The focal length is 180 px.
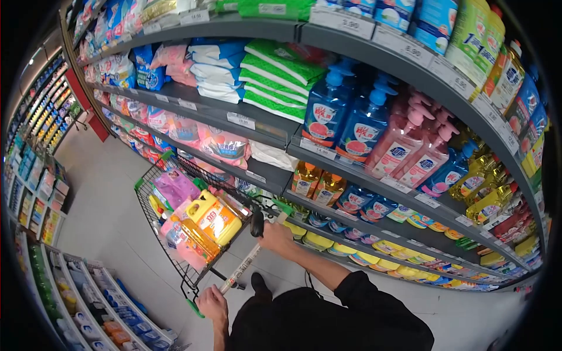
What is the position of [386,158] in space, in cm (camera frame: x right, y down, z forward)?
(25.4, -3.4, 38.7)

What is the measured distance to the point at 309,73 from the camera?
16.20 inches

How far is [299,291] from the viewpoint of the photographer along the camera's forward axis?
0.67m

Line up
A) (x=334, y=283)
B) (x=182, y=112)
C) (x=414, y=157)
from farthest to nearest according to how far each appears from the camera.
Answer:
(x=182, y=112)
(x=334, y=283)
(x=414, y=157)

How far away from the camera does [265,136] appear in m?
0.52

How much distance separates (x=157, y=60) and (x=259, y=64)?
513 mm

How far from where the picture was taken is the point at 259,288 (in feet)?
3.91

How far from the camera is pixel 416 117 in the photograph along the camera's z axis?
28.5 cm

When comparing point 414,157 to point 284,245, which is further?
point 284,245

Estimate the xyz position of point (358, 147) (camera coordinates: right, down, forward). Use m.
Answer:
(0.185, -0.062, 0.408)

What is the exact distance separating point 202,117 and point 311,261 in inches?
22.84

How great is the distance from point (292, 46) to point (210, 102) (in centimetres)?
37.8

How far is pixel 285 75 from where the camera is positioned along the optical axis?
433 mm

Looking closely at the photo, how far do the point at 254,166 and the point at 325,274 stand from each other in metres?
0.58

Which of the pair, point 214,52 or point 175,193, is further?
point 175,193

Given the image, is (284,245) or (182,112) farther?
(182,112)

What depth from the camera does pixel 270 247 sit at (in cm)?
49.7

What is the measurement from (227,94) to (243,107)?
7.5cm

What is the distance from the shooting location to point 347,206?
68.9 cm

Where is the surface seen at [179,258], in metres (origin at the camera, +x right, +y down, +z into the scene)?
(-0.470, 0.393, 0.660)

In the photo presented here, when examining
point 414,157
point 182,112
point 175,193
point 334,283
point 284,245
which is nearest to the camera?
point 414,157

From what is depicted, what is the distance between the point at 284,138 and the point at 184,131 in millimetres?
556

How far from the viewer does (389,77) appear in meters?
0.33
